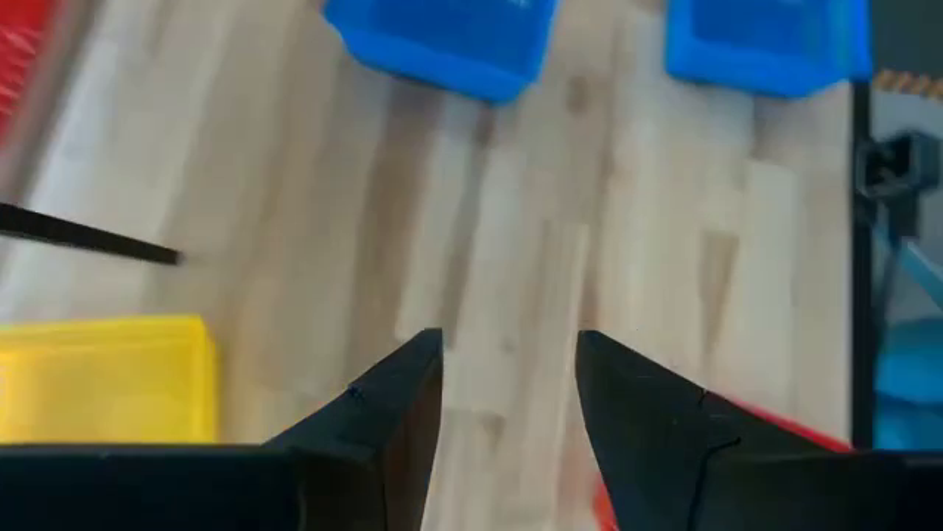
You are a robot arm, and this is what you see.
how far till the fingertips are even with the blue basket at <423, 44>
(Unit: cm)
26.9cm
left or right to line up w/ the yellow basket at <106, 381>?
left
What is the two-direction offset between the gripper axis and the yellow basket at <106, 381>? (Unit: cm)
left: 25.8cm, down: 12.3cm
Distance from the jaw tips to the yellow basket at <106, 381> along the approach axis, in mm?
175mm
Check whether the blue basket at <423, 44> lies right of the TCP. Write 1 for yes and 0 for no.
0
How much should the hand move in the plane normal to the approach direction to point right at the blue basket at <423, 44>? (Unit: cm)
left: 4.7cm, up: 9.0cm
